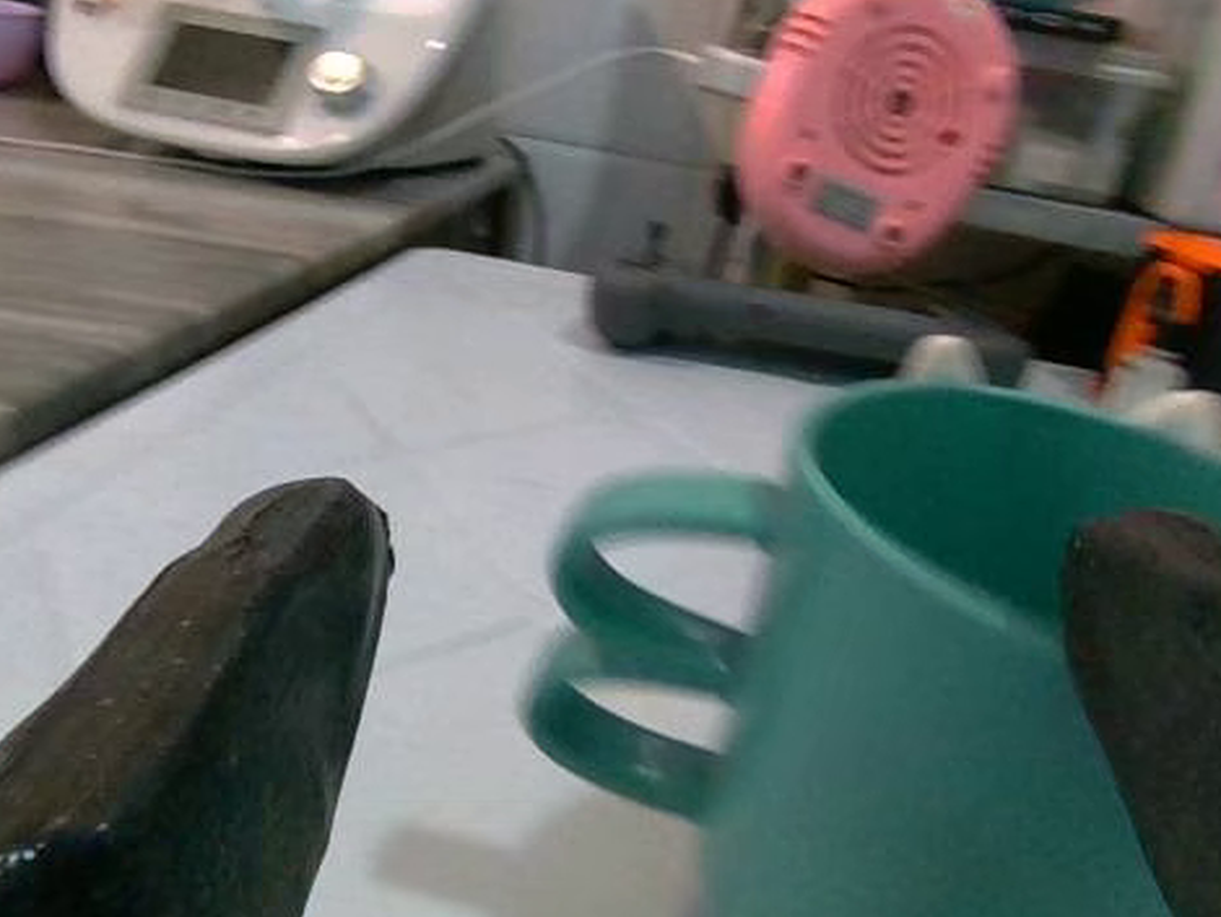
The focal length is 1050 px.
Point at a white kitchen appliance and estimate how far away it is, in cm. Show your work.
Pixel: (279, 11)
Edge pixels: (50, 16), (476, 16)
Apparent size = 476 − 50 = 426 px
True size ≈ 29.5 cm
Distance = focal length × true size / apparent size = 1050 × 29.5 / 426 = 72.7 cm
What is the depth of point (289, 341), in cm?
43.0
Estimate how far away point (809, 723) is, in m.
0.137
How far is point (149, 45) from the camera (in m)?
0.708
